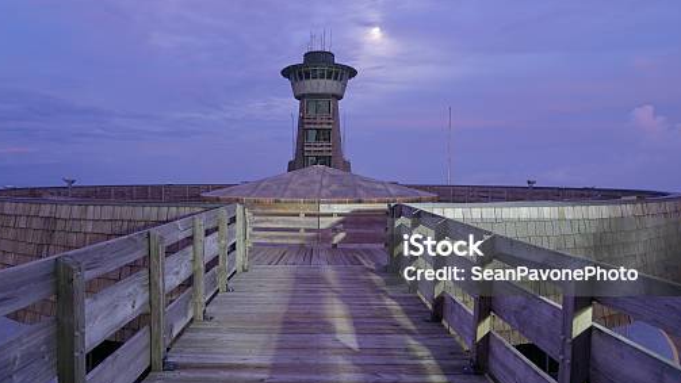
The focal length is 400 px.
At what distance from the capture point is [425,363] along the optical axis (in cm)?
403

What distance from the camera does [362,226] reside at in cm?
1140

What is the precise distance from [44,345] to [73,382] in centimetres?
36

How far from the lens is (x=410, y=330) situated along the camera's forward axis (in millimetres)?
4878

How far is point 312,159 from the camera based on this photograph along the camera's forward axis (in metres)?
34.4

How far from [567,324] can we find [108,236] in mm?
10731

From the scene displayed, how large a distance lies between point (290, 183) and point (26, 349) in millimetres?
12394

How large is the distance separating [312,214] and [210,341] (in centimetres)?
666

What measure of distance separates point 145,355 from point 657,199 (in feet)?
50.2

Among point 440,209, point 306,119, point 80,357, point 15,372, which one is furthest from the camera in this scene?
point 306,119

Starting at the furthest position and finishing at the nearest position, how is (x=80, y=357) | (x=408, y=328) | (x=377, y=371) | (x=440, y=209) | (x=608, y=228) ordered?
1. (x=608, y=228)
2. (x=440, y=209)
3. (x=408, y=328)
4. (x=377, y=371)
5. (x=80, y=357)

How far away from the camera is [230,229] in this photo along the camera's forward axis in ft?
23.8

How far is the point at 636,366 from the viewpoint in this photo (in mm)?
2171

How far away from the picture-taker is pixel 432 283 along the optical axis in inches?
214

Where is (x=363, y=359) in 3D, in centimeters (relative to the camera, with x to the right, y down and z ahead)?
(22, 170, 409)

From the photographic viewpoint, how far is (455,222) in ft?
15.2

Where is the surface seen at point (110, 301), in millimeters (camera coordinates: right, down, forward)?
(-1736, 825, 2890)

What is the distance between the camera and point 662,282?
7.09 feet

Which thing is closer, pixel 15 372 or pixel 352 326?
pixel 15 372

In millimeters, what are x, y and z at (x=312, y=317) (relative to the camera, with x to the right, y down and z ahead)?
(-392, 1669, 5303)

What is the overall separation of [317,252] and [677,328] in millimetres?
8726

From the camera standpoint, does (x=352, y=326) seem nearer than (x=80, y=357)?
No
